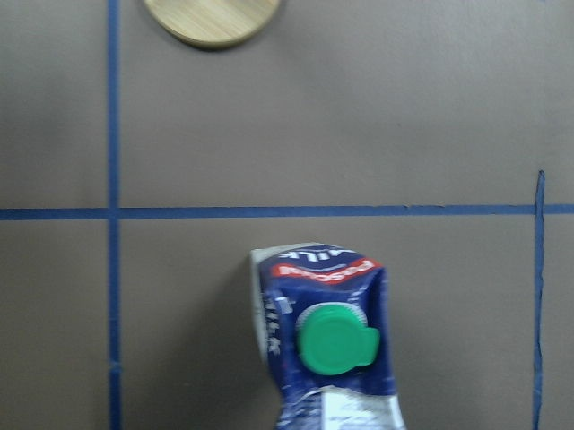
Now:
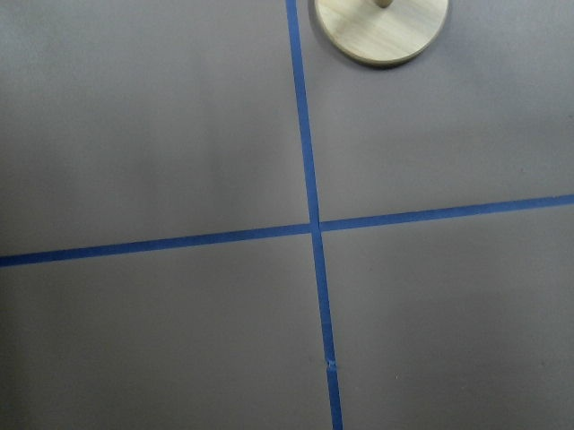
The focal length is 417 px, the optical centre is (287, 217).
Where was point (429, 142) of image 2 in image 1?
[248, 136]
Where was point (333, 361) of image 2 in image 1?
[117, 362]
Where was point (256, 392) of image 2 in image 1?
[26, 390]
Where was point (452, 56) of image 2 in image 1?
[282, 48]
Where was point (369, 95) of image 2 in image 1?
[188, 77]
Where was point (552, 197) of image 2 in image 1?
[372, 207]
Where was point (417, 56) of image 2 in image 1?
[244, 42]
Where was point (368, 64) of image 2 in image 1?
[188, 43]
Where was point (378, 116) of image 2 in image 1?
[195, 101]
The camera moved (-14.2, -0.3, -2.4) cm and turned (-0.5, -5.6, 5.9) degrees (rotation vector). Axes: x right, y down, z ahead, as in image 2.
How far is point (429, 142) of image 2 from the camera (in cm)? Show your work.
Same point in image 1: (248, 136)
Lens distortion: small
With the camera's turn undone = (248, 136) rotated by (0.5, 5.6, -5.9) degrees = (281, 135)
Parallax in x = 281 - 429 = -148 px
Pixels from centre = 281 - 287 = -6 px
Depth = (focal length * move right - pixels from centre * move ahead) / parallax = (417 * (-14.2) - (-6) * (-2.4)) / (-148) = (-5921.4 - 14.4) / (-148) = -5935.8 / (-148) = 40.1 cm
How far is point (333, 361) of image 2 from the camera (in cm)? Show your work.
Same point in image 1: (117, 362)
Lens distortion: small
With the camera's turn undone = (117, 362) rotated by (0.5, 5.6, -5.9) degrees = (178, 367)
Parallax in x = 178 - 333 = -155 px
Pixels from centre = 178 - 287 = -109 px
Depth = (focal length * move right - pixels from centre * move ahead) / parallax = (417 * (-14.2) - (-109) * (-2.4)) / (-155) = (-5921.4 - 261.6) / (-155) = -6183 / (-155) = 39.9 cm
